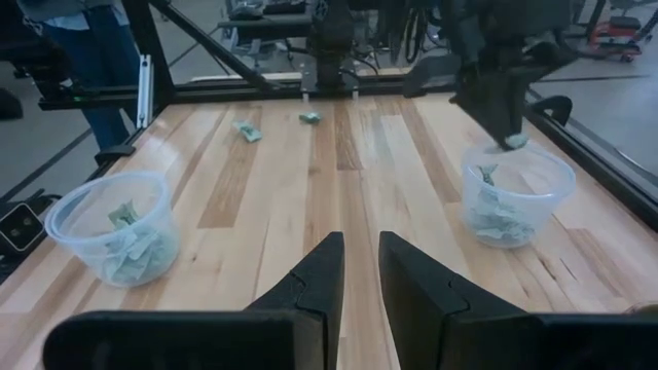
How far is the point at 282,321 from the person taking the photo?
0.115ft

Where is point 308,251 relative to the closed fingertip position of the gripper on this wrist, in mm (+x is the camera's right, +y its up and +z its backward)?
(-35, -55, -272)

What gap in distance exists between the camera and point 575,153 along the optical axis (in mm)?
509

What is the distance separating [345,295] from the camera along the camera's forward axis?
33.5 cm

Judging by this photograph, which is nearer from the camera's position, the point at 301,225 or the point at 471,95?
the point at 471,95

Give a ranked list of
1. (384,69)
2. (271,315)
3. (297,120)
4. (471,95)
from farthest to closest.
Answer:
(384,69) → (297,120) → (471,95) → (271,315)

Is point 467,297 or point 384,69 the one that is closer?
point 467,297

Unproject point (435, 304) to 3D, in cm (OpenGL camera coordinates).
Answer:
(2.0, -2.2, -6.3)

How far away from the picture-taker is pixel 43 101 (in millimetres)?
742

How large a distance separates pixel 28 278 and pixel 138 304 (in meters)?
0.142

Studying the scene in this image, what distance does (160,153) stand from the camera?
1.874ft

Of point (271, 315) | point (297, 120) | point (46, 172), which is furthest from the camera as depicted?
point (46, 172)

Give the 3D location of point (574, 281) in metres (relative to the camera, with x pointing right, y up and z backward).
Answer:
(0.250, -0.096, -0.339)

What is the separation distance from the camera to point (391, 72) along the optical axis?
0.819m

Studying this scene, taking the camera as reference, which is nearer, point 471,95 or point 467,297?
point 467,297

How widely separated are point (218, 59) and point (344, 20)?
0.286 m

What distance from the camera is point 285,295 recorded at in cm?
6.4

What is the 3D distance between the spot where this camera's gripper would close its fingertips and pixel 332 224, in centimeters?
30.7

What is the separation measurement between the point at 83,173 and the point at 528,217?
2.616m

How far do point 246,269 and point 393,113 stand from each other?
44.3 cm

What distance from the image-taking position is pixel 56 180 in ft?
6.973

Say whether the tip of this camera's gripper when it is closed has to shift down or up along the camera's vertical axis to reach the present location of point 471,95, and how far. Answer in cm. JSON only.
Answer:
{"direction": "up", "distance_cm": 11.4}

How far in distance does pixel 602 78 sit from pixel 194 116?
4067mm

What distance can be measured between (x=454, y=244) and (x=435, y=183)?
0.379ft

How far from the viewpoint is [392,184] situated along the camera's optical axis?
0.478 metres

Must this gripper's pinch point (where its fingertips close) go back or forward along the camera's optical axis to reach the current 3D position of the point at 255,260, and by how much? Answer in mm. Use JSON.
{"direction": "forward", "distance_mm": 264}

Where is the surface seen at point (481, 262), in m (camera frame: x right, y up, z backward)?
(0.166, -0.083, -0.365)
